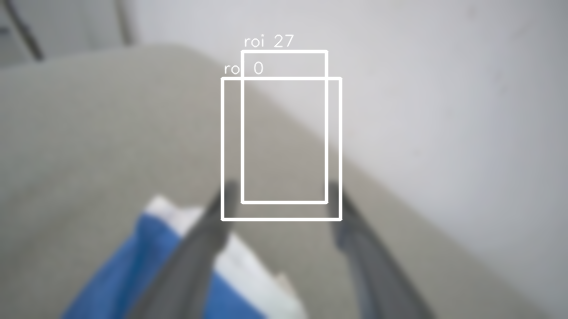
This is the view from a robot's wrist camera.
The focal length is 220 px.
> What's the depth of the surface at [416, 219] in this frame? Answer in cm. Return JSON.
{"result_cm": 30.1}
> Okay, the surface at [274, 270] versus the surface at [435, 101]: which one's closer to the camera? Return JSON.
{"result": "surface at [274, 270]"}
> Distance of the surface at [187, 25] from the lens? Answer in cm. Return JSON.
{"result_cm": 64.7}
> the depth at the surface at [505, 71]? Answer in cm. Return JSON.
{"result_cm": 29.2}
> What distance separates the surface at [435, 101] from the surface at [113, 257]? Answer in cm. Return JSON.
{"result_cm": 47.8}
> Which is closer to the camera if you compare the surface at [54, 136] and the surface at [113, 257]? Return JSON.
{"result": "surface at [113, 257]"}
